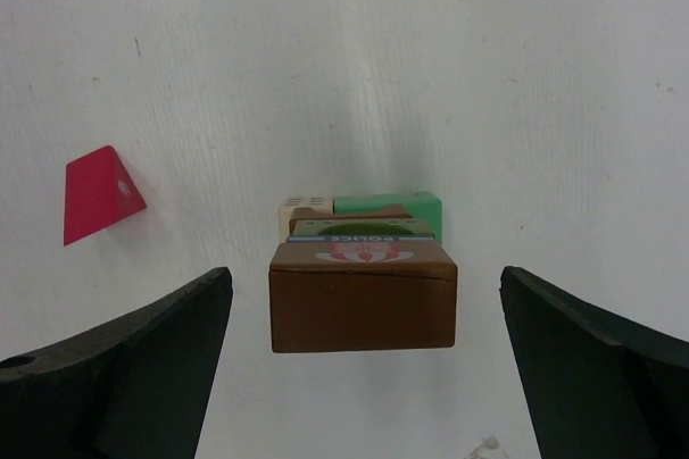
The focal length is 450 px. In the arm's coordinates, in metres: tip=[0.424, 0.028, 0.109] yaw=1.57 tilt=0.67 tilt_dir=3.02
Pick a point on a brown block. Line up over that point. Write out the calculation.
Brown block: pixel (364, 306)
Going straight down, the gripper lands at: (368, 264)
Gap right in the image ≈ -0.003 m
Gap up in the image ≈ -0.009 m
Image right, in the arm's axes = (cos(yaw), sin(yaw)) = (cos(1.57), sin(1.57)) = (0.001, 1.000)
Image up, in the arm's axes = (-sin(yaw), cos(yaw)) = (-1.000, 0.001)
Move = gap right * image right + gap up * image up = -0.003 * (0.001, 1.000) + (-0.009) * (-1.000, 0.001) = (0.009, -0.003) m
Goal = tip + move = (0.424, 0.028) + (0.009, -0.003) = (0.433, 0.025) m
Distance to move = sqrt(0.009^2 + (-0.003)^2) = 0.009 m
Already lined up (within 0.02 m)? 0.009 < 0.02, so yes
